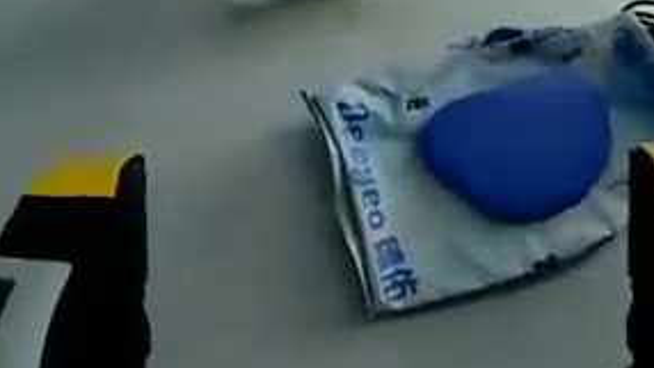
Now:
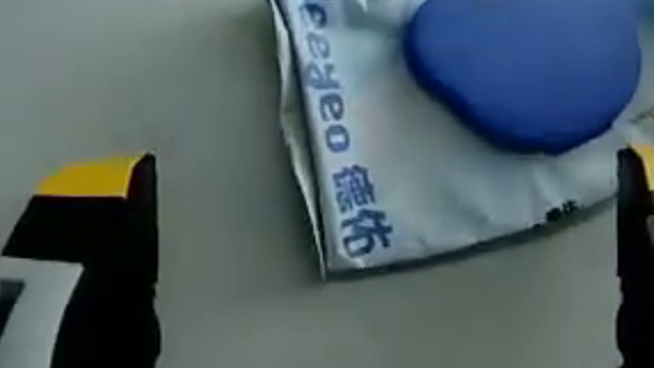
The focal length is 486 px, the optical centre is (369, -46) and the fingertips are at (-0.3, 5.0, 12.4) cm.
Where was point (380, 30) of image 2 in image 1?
[403, 139]
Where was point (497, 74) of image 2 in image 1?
[493, 163]
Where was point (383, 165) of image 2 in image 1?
[410, 236]
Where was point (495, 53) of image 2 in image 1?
[491, 147]
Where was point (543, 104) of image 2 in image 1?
[529, 182]
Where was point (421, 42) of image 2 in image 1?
[434, 144]
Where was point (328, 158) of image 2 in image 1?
[369, 233]
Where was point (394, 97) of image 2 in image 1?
[416, 187]
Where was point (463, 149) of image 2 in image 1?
[468, 222]
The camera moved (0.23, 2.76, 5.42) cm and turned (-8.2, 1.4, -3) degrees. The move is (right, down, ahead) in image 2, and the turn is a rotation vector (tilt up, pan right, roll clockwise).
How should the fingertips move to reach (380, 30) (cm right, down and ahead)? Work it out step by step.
In image 1: (403, 139)
Lens distortion: too large to triangulate
Depth by eye ≈ 16.6 cm
Right of the camera = (x − centre x) × depth ÷ focal length = (380 − 369) × 16.6 ÷ 486 = 0.4 cm
Down from the camera = (y − centre y) × depth ÷ focal length = (30 − (-46)) × 16.6 ÷ 486 = 2.6 cm
Offset = (right, down, depth) − fingertips = (0.4, 2.6, 16.6) − (-0.3, 5.0, 12.4) = (0.7, -2.4, 4.2) cm
Between the fingers? no
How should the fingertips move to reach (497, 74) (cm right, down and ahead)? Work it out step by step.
In image 1: (493, 163)
Lens distortion: too large to triangulate
Depth by eye ≈ 16.4 cm
Right of the camera ≈ 4.5 cm
Down from the camera ≈ 4.3 cm
Offset = (right, down, depth) − fingertips = (4.5, 4.3, 16.4) − (-0.3, 5.0, 12.4) = (4.8, -0.7, 4.0) cm
Between the fingers? no
